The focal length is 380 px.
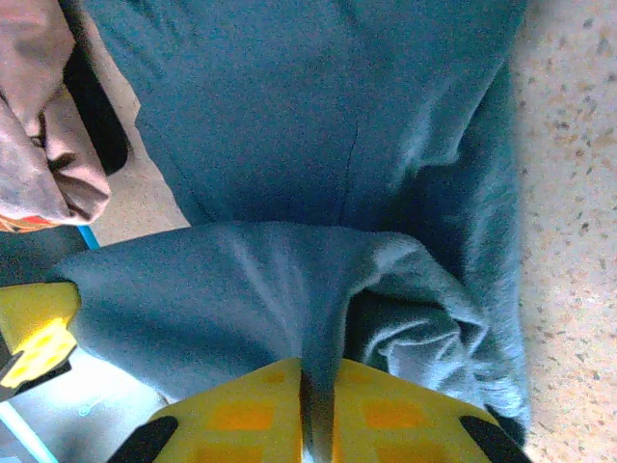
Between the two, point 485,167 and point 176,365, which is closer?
point 485,167

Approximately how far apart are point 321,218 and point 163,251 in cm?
7.5

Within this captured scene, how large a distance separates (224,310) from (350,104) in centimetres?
10.0

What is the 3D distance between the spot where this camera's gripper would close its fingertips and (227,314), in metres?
0.08

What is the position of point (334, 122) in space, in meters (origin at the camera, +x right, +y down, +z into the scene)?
(0.010, -0.048, 0.158)

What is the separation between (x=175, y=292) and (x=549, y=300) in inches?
6.07

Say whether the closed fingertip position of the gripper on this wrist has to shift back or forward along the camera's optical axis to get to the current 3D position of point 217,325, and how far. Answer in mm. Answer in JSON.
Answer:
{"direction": "forward", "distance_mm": 71}

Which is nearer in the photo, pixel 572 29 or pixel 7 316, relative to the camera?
pixel 572 29

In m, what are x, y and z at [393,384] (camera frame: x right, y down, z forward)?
(0.017, 0.030, 0.074)

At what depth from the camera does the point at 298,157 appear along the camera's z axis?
17.8 centimetres

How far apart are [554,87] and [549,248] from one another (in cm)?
5.4

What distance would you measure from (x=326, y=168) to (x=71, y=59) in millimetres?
239

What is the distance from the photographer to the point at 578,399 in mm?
152

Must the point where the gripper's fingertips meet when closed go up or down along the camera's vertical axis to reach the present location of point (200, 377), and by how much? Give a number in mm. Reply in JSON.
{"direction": "down", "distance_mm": 28}

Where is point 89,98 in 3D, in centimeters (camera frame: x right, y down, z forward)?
(-17.1, -10.6, 29.0)

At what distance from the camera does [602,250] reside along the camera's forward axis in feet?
0.40

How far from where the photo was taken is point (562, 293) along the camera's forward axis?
0.14 meters

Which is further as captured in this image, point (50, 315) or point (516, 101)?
point (50, 315)

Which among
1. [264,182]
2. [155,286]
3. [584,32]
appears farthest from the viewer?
[264,182]

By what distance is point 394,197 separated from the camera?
0.15 meters

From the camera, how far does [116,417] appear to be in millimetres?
707

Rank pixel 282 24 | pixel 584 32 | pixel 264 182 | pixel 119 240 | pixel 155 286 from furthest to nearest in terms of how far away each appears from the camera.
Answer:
1. pixel 119 240
2. pixel 264 182
3. pixel 155 286
4. pixel 282 24
5. pixel 584 32

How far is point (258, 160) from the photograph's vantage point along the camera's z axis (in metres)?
0.20

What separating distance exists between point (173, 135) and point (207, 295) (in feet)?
0.39

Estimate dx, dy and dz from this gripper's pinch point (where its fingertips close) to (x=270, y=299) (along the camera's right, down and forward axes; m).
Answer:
(-0.017, -0.009, 0.055)

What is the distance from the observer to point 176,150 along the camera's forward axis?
0.24m

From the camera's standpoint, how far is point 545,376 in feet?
0.52
